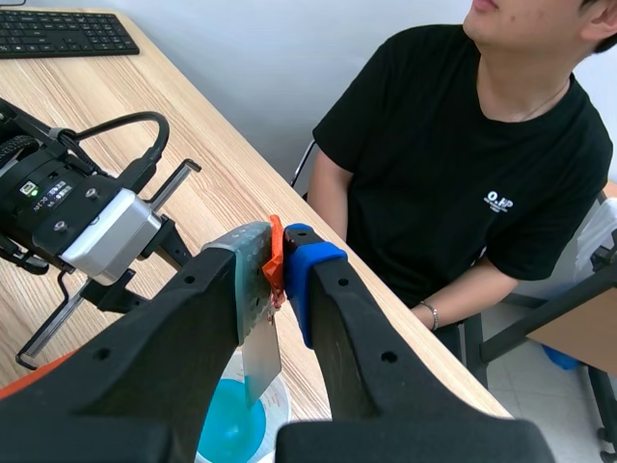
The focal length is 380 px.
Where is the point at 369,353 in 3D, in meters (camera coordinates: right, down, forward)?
(0.010, 0.022, 0.066)

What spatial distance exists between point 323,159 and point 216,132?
0.21 meters

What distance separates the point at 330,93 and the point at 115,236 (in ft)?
2.76

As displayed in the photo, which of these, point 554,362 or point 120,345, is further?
point 554,362

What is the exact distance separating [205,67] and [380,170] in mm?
496

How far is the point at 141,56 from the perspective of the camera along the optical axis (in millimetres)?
711

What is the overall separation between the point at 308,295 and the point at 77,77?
693 millimetres

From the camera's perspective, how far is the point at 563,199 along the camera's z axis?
2.048ft

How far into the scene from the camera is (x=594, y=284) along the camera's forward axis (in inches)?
39.07

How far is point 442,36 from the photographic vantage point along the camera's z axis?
60.0 cm

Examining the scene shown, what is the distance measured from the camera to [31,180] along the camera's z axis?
8.52 inches

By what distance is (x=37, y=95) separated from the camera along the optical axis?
1.828ft

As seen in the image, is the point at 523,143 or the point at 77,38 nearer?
the point at 523,143

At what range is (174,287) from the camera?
0.08m

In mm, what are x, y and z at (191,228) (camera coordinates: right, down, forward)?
(-166, -2, 512)

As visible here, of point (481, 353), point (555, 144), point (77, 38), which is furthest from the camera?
point (481, 353)

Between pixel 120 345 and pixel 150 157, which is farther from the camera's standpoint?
pixel 150 157

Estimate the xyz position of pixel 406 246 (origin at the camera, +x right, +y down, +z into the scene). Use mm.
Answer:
(172, 32, 708)

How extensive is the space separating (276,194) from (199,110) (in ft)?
0.73

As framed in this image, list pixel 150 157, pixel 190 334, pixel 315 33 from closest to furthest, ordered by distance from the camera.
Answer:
pixel 190 334
pixel 150 157
pixel 315 33

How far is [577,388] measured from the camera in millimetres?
1621

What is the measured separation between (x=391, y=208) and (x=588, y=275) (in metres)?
0.91

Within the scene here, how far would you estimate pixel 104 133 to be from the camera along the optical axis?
56.0 centimetres
